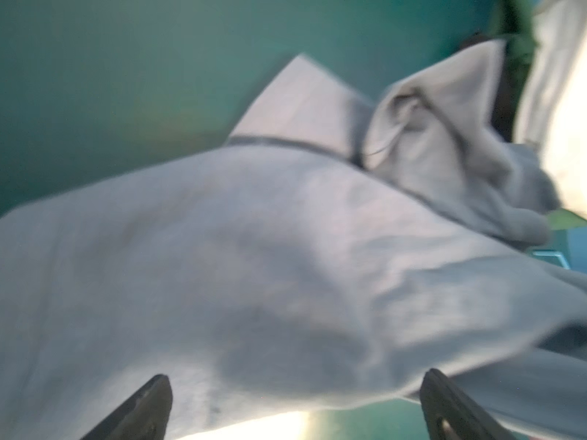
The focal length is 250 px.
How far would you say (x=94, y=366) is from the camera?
0.345 ft

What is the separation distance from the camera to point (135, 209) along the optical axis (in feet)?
0.398

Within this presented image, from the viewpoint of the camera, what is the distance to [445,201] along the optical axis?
198 millimetres

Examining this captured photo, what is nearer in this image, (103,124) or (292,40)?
(103,124)

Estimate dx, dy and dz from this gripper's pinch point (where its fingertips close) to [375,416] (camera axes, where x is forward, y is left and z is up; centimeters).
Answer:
(8.3, -6.0, -8.1)

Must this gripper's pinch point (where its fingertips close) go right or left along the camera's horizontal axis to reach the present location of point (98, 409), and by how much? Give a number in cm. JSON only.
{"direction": "left", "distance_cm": 8.3}

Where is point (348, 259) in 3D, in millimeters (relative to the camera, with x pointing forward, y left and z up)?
(150, -34, -23)

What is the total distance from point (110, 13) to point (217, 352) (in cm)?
17.0

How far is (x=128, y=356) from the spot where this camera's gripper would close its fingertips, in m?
0.077

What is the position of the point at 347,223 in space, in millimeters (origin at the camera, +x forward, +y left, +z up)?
(156, -34, -3)

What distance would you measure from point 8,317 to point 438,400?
165mm

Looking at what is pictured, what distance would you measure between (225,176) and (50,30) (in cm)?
9.7

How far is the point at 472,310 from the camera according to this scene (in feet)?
0.489

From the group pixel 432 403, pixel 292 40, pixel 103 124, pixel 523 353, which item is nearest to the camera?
pixel 432 403

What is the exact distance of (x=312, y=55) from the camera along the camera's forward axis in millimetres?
187

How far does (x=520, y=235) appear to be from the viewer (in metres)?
0.197

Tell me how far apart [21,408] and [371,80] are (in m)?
0.277

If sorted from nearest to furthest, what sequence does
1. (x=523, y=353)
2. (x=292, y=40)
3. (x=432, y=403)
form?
(x=432, y=403) < (x=523, y=353) < (x=292, y=40)

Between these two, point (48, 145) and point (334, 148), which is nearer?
point (48, 145)

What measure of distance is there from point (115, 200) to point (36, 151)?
35 mm

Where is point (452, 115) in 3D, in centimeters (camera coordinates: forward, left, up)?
(19.1, -12.2, 7.5)

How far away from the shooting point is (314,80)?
18.2 centimetres

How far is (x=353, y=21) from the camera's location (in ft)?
0.693

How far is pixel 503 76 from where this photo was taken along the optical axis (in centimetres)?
25.2

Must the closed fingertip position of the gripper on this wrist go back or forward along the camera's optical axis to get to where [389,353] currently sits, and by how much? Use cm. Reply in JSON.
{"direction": "forward", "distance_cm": 4.5}

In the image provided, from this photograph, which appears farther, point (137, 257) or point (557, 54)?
point (557, 54)

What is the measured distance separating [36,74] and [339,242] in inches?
6.52
